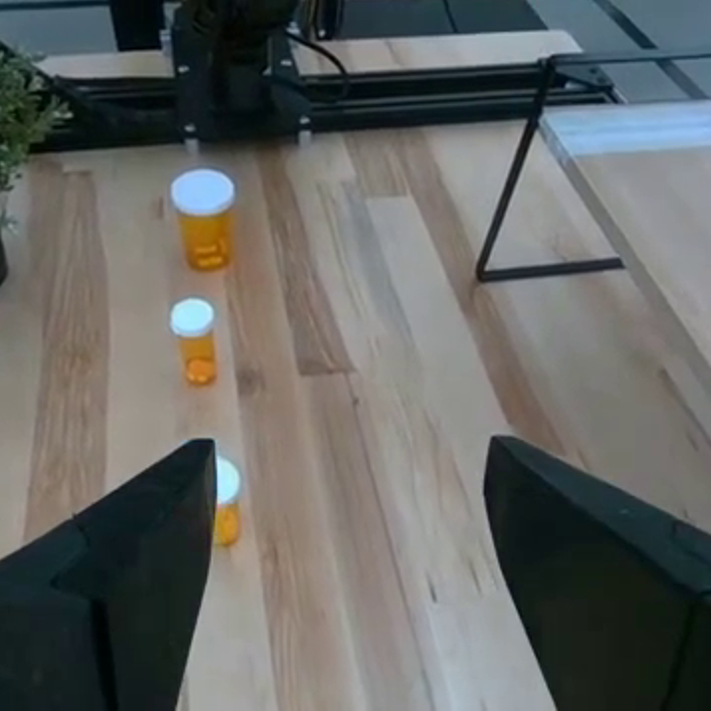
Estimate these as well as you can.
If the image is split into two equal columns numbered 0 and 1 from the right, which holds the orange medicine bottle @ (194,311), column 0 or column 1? column 1
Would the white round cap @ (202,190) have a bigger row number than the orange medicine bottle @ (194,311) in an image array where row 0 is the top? no
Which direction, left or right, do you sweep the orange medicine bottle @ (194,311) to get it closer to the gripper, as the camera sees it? right
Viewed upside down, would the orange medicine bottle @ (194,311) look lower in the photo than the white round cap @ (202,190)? no
